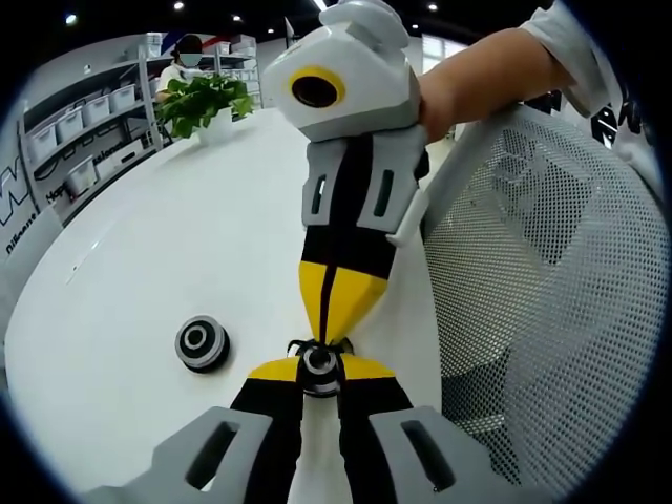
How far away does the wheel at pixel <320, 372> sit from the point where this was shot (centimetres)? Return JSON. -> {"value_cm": 11.8}
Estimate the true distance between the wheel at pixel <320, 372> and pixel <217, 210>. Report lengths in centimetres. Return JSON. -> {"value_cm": 27.1}
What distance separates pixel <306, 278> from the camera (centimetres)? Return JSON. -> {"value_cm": 12.8}
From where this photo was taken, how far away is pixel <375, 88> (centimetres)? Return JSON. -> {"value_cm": 7.9}
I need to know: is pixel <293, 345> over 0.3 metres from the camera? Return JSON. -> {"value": false}
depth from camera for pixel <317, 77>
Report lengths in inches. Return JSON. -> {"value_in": 3.1}
